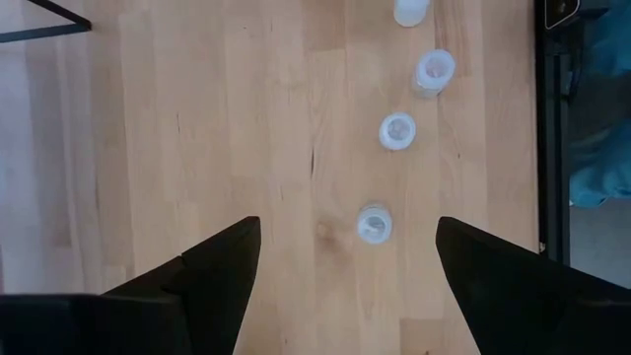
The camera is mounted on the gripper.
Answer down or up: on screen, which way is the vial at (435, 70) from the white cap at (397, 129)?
up
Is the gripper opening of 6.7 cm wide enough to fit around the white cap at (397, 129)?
yes
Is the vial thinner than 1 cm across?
no
